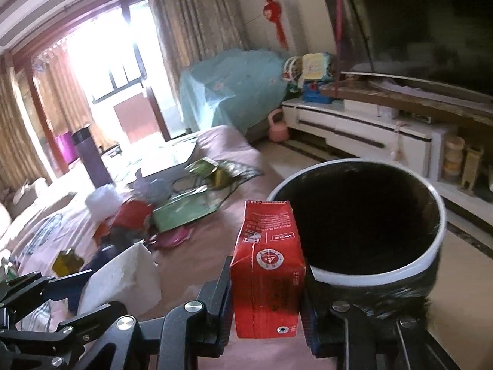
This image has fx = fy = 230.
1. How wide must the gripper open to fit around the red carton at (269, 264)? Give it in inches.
Looks like 1.2 in.
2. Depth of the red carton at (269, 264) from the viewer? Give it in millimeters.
The camera is 91 mm from the red carton at (269, 264).
